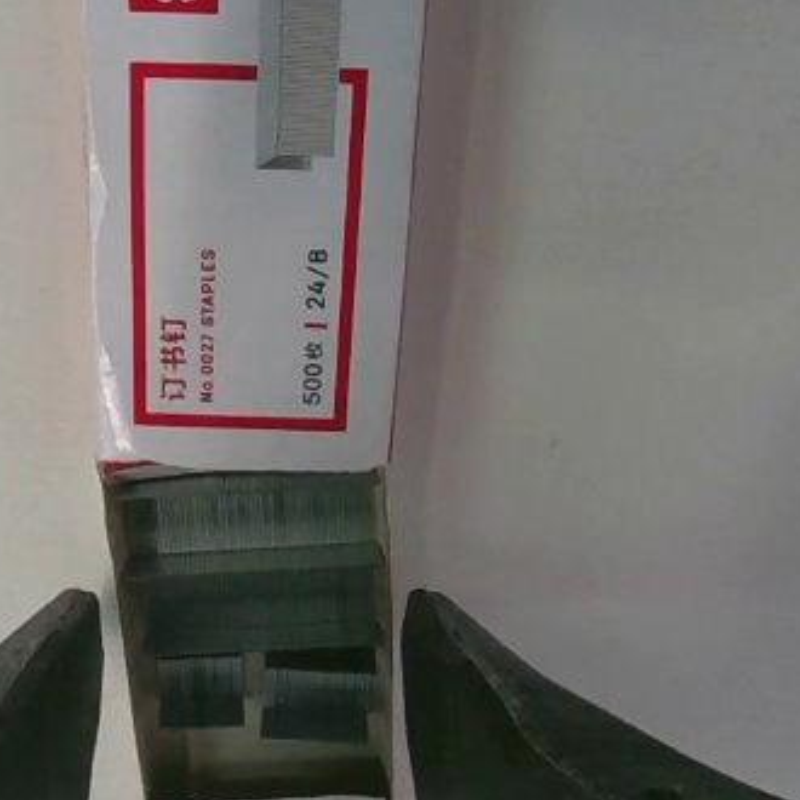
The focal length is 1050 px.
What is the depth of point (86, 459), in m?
0.148
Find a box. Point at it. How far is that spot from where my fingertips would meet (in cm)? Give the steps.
Where the fingertips would meet: pixel (248, 618), depth ≈ 14.9 cm
Box: pixel (255, 10), depth ≈ 11.5 cm
Ahead = object depth - fingertip depth = 11.5 - 14.9 = -3.4 cm
Right of the fingertips ≈ 0.1 cm
Down from the fingertips ≈ -7.1 cm
Distance = √(ahead² + right² + down²) = √((-3.4)² + 0.1² + (-7.1)²) = 7.9 cm
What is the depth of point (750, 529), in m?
0.154
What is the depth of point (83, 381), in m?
0.144
